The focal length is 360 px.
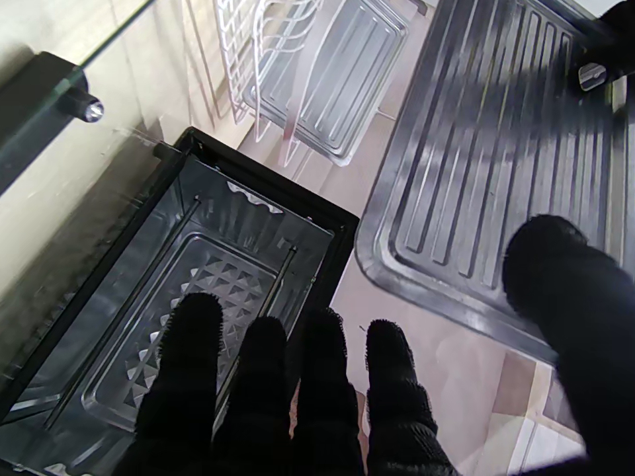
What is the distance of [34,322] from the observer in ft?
0.90

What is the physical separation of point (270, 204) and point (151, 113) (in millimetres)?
116

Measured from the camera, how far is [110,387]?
1.258 feet

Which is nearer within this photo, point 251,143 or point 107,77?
point 107,77

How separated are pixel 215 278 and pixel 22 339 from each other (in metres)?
0.20

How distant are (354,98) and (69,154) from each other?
0.34 metres

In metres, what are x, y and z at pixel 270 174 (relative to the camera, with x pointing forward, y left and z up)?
(0.312, 0.039, 0.054)

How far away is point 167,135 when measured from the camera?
0.33 m

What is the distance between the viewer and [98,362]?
37.8 cm

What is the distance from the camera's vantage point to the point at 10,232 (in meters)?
0.21

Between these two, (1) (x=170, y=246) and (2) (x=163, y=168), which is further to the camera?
(1) (x=170, y=246)

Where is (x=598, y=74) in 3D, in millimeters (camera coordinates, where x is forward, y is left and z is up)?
(207, -172, 100)

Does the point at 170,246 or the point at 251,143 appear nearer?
the point at 170,246

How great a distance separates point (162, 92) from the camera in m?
0.28

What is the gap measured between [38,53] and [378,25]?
1.344 feet

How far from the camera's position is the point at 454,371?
63.1 cm

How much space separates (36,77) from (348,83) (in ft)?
1.21

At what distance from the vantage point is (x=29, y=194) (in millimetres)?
205

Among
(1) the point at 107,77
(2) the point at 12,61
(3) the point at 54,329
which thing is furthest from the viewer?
(3) the point at 54,329

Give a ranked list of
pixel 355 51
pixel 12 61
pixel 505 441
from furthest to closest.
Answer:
pixel 505 441, pixel 355 51, pixel 12 61

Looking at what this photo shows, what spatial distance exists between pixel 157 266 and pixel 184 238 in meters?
0.06

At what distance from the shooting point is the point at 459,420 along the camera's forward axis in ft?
2.03

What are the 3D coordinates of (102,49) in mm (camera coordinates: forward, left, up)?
(201, 114, 101)
